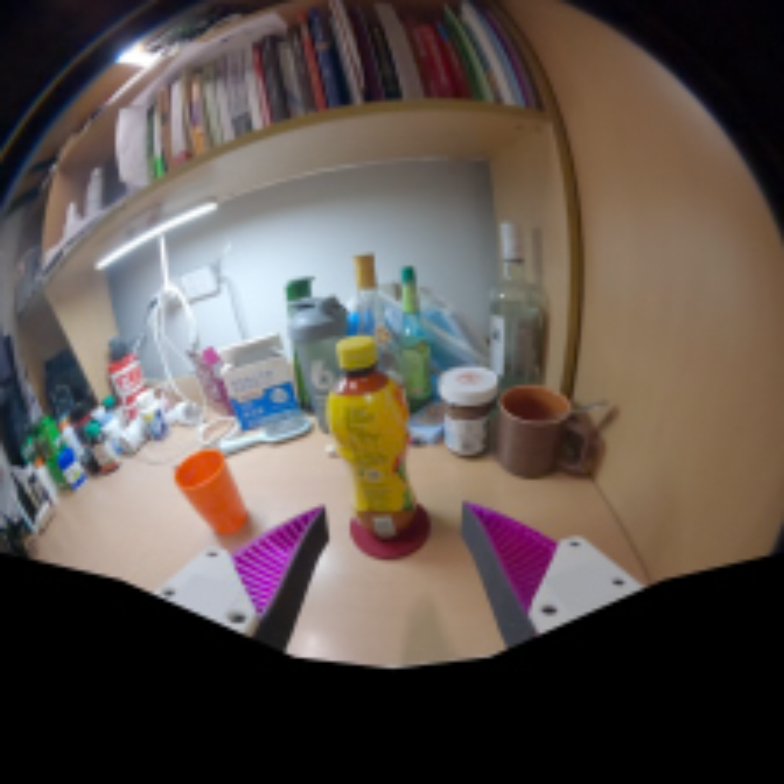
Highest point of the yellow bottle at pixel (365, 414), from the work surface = 0.221 meters.
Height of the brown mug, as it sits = 0.090 meters.
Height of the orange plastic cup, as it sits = 0.091 meters.
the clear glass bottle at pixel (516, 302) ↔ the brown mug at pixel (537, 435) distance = 0.187 meters.
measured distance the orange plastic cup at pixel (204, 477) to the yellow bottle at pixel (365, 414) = 0.284 meters.
